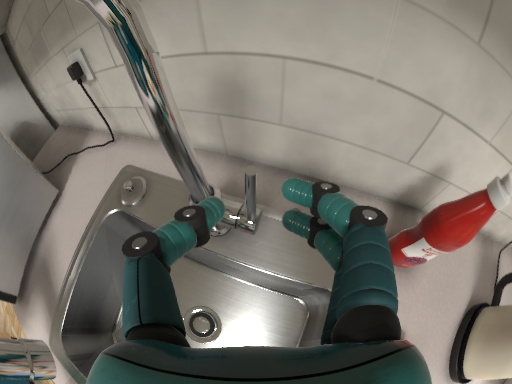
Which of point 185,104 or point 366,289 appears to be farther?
point 185,104

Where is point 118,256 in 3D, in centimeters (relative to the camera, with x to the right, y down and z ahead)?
(-31.6, 14.8, 35.0)

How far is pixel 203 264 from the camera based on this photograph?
1.384 feet

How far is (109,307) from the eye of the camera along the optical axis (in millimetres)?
316

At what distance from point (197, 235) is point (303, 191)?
0.064 metres

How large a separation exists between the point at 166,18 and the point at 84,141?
539 mm

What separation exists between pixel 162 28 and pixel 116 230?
1.268 ft

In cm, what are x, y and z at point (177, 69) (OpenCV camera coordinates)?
(-11.3, -17.6, 22.3)

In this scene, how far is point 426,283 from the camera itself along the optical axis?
21.6 cm

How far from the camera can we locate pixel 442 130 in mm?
153

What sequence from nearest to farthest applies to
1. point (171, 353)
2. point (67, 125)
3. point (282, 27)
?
point (171, 353), point (282, 27), point (67, 125)

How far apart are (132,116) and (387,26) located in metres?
0.469

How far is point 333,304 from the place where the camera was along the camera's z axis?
63 mm

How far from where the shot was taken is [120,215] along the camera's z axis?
326 mm

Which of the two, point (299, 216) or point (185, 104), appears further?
point (185, 104)

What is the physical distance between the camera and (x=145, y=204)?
0.314 metres

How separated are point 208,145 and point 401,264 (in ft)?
1.299

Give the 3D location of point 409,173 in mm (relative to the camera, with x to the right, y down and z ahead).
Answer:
(238, -29, 233)

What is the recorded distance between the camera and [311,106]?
0.713 ft

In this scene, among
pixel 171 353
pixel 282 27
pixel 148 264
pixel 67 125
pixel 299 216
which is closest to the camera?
pixel 171 353

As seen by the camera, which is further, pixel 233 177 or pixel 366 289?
pixel 233 177

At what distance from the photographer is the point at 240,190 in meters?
0.325

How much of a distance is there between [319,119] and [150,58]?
0.679ft
